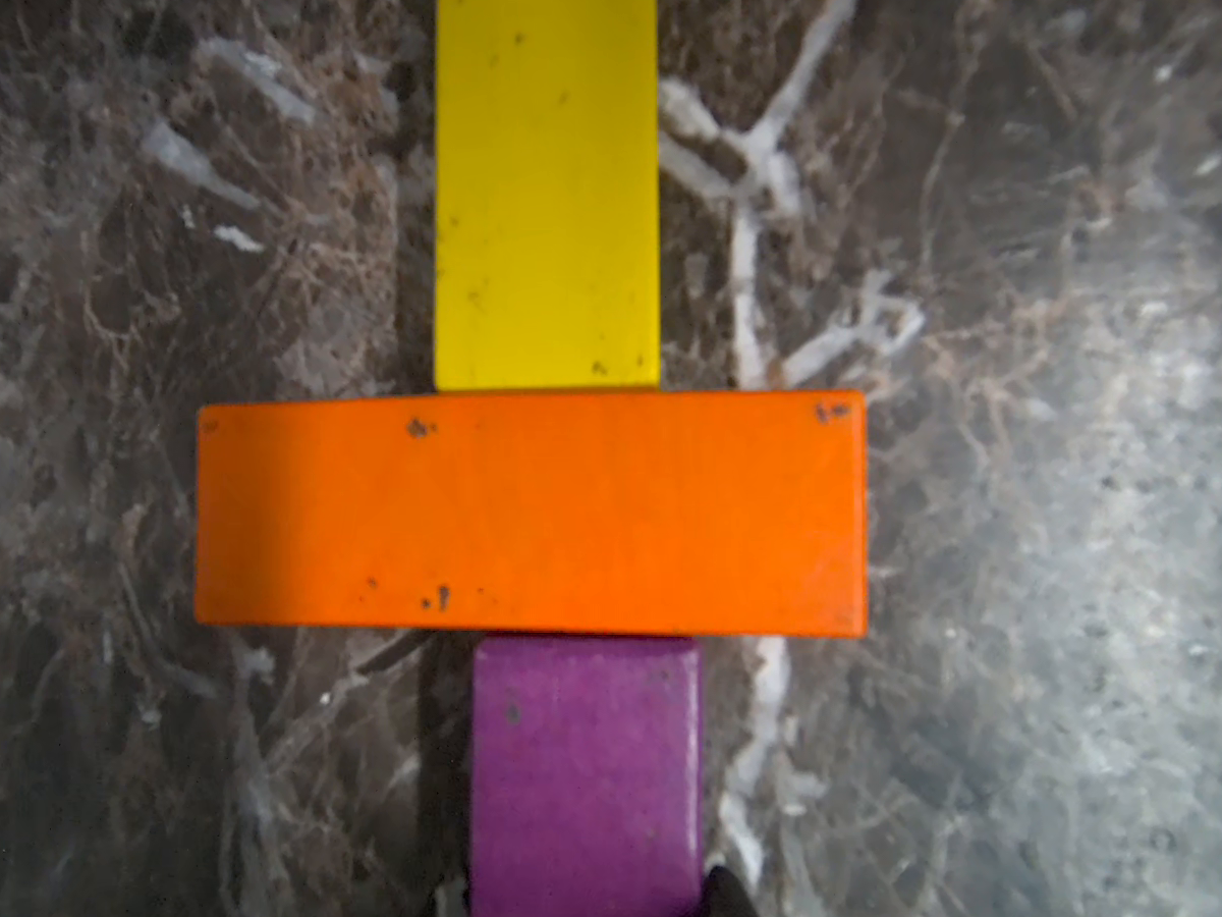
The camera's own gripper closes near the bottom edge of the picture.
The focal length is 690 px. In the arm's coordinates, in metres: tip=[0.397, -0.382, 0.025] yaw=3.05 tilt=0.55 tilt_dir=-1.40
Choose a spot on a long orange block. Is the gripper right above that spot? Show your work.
Long orange block: pixel (635, 511)
Going straight down, the gripper lands at: (569, 899)
Offset right in the image ≈ 0.011 m
Offset up in the image ≈ 0.049 m
Image right, in the arm's axes = (cos(yaw), sin(yaw)) = (cos(3.05), sin(3.05)) = (-0.996, 0.091)
Image up, in the arm's axes = (-sin(yaw), cos(yaw)) = (-0.091, -0.996)
Move = offset right * image right + offset up * image up = 0.011 * (-0.996, 0.091) + 0.049 * (-0.091, -0.996) = (-0.015, -0.048) m
Target = tip + move = (0.397, -0.382) + (-0.015, -0.048) = (0.382, -0.430) m
Length of the move = sqrt((-0.015)^2 + (-0.048)^2) = 0.050 m
Lined up (within 0.02 m)? 0.050 >= 0.02, so no
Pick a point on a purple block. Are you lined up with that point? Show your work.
Purple block: pixel (589, 706)
Going straight down, the gripper lands at: (569, 899)
Offset right in the image ≈ 0.005 m
Offset up in the image ≈ 0.027 m
Image right, in the arm's axes = (cos(yaw), sin(yaw)) = (cos(3.05), sin(3.05)) = (-0.996, 0.091)
Image up, in the arm's axes = (-sin(yaw), cos(yaw)) = (-0.091, -0.996)
Move = offset right * image right + offset up * image up = 0.005 * (-0.996, 0.091) + 0.027 * (-0.091, -0.996) = (-0.007, -0.026) m
Target = tip + move = (0.397, -0.382) + (-0.007, -0.026) = (0.390, -0.408) m
Length of the move = sqrt((-0.007)^2 + (-0.026)^2) = 0.027 m
Lined up (within 0.02 m)? 0.027 >= 0.02, so no
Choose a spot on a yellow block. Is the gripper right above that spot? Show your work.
Yellow block: pixel (548, 151)
Going straight down, the gripper lands at: (569, 899)
Offset right in the image ≈ 0.000 m
Offset up in the image ≈ 0.093 m
Image right, in the arm's axes = (cos(yaw), sin(yaw)) = (cos(3.05), sin(3.05)) = (-0.996, 0.091)
Image up, in the arm's axes = (-sin(yaw), cos(yaw)) = (-0.091, -0.996)
Move = offset right * image right + offset up * image up = 0.000 * (-0.996, 0.091) + 0.093 * (-0.091, -0.996) = (-0.008, -0.093) m
Target = tip + move = (0.397, -0.382) + (-0.008, -0.093) = (0.389, -0.475) m
Length of the move = sqrt((-0.008)^2 + (-0.093)^2) = 0.093 m
Lined up (within 0.02 m)? 0.093 >= 0.02, so no
